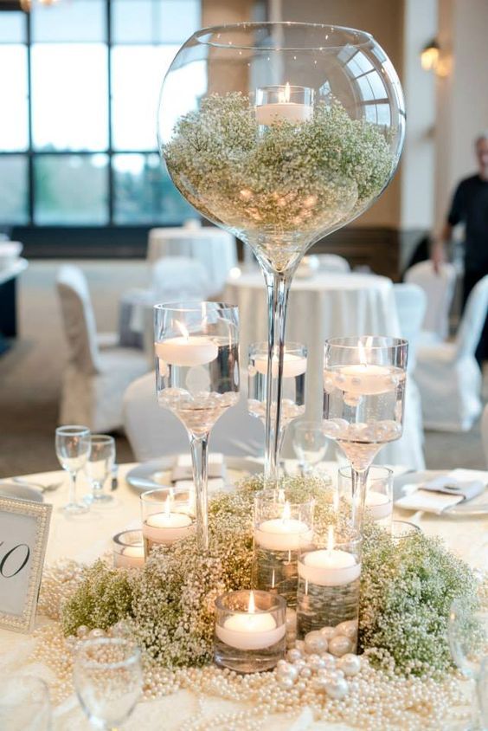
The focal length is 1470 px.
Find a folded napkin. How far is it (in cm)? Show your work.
Position in the image: (188, 469)
Endpoints: (172, 470), (224, 464)
Size in pixels = √((224 - 172)² + (470 - 464)²) = 52 px
Actual size ≈ 10.0 cm
Distance = focal length × actual size / size in pixels = 1470 × 10.0 / 52 = 282.7 cm
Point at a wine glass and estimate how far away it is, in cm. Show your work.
Position in the image: (279, 147)
Endpoints: (269, 476), (283, 22)
Size in pixels = √((283 - 269)² + (476 - 22)²) = 454 px
Actual size ≈ 64.6 cm
Distance = focal length × actual size / size in pixels = 1470 × 64.6 / 454 = 209.2 cm
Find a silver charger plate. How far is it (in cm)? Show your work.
Position in the image: (165, 467)
Endpoints: (125, 475), (262, 465)
Size in pixels = √((262 - 125)² + (475 - 465)²) = 137 px
Actual size ≈ 26.7 cm
Distance = focal length × actual size / size in pixels = 1470 × 26.7 / 137 = 286.5 cm
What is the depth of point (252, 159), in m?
2.042
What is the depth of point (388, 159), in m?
2.126
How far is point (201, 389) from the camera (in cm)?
209.8
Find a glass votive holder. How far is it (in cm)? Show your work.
Position in the image: (330, 593)
Endpoints: (326, 650), (331, 527)
Size in pixels = √((331 - 326)² + (650 - 527)²) = 123 px
Actual size ≈ 16.6 cm
Distance = focal length × actual size / size in pixels = 1470 × 16.6 / 123 = 198.4 cm
